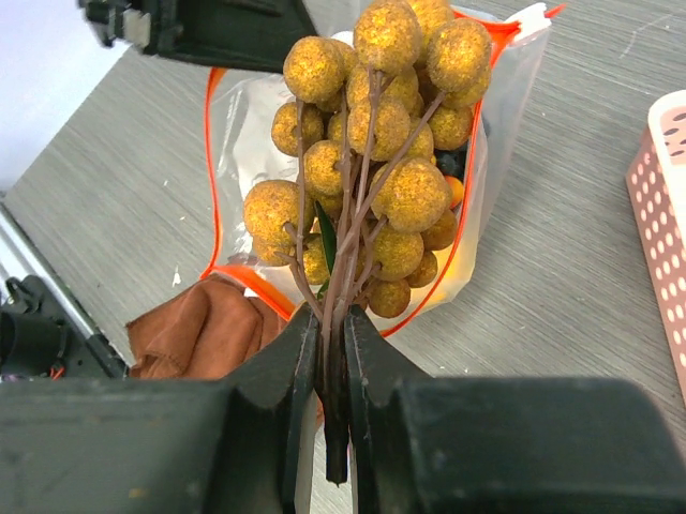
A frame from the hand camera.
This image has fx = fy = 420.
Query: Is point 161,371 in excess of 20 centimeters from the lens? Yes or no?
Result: yes
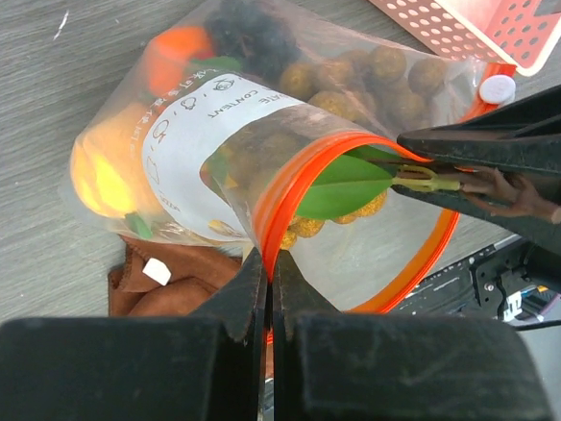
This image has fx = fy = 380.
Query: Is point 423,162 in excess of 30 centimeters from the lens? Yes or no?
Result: no
